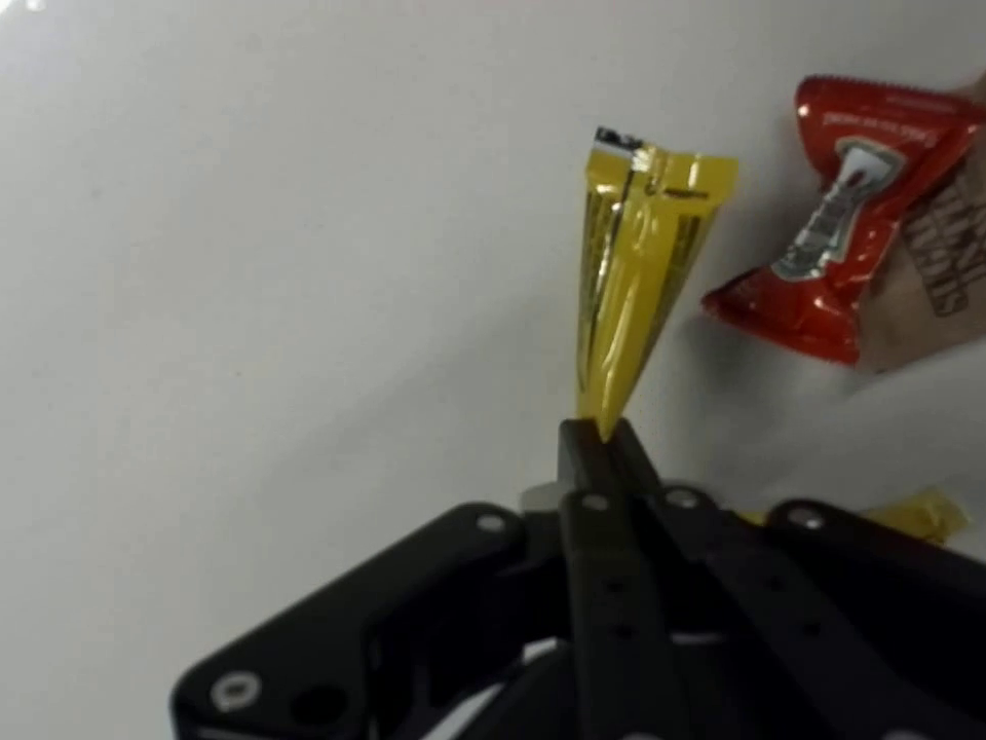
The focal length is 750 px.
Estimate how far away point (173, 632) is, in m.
0.256
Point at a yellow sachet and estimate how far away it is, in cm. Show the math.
Pixel: (657, 191)
Edge pixels: (600, 432), (666, 151)
Size in pixels = sqrt((666 - 600)^2 + (432 - 151)^2) = 289 px
Real size ≈ 5.8 cm
Depth = focal length * real size / size in pixels = 750 * 5.8 / 289 = 15.1 cm
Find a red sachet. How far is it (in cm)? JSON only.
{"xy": [885, 132], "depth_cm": 16.7}
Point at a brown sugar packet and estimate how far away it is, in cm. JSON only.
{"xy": [977, 273], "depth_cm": 18.4}
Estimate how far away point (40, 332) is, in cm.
22.3
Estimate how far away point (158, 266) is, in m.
0.213
